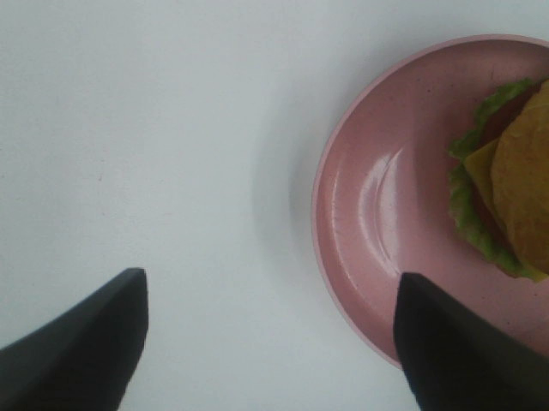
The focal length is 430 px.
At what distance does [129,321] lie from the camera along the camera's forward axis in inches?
4.07

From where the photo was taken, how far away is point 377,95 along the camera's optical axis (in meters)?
0.239

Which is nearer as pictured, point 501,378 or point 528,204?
point 501,378

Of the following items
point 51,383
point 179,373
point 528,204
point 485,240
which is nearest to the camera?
point 51,383

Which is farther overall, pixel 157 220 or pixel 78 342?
pixel 157 220

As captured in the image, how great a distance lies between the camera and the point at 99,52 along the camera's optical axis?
0.254 metres

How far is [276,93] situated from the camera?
260 millimetres

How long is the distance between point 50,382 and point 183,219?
0.196m

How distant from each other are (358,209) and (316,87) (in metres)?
0.078

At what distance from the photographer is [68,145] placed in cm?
25.8

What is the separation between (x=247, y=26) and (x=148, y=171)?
10.5cm

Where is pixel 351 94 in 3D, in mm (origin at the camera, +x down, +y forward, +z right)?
(-58, 262, 46)

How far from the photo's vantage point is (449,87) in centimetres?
24.9

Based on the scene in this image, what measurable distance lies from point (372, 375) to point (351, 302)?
5.5cm

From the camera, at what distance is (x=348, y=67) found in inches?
10.23

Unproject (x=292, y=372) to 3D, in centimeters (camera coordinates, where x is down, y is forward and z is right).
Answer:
(11.6, 27.4, 1.1)

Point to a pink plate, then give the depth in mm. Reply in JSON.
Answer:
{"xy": [377, 197], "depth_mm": 262}

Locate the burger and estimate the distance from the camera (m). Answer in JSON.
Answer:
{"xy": [515, 180], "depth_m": 0.192}

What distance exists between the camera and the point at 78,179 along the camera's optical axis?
260 mm
